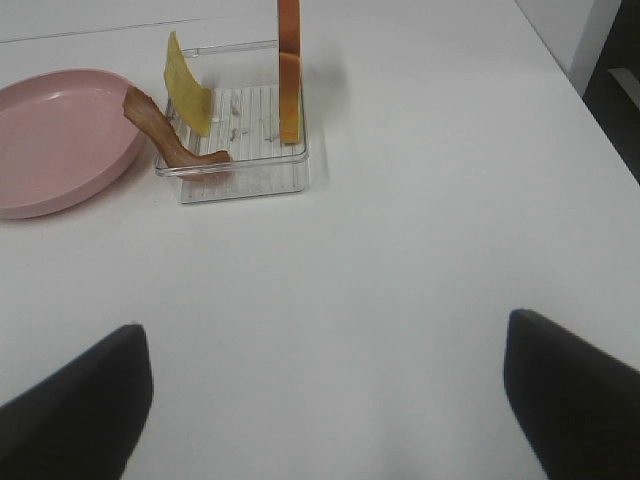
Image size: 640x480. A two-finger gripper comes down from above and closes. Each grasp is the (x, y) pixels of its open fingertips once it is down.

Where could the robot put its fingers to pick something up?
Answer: [[215, 201], [239, 145]]

